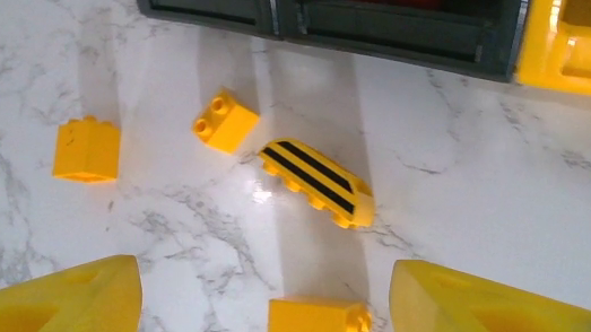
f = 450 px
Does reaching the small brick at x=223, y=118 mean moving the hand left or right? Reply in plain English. Relative to the gripper, the small brick at x=223, y=118 is on the left.
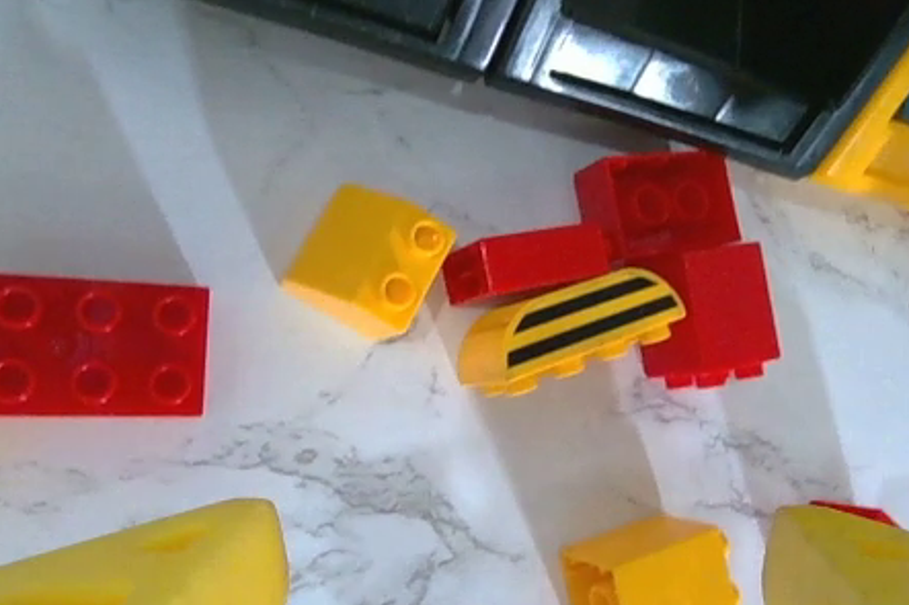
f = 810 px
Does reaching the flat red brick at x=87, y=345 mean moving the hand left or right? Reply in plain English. Relative to the gripper, the flat red brick at x=87, y=345 is on the left.
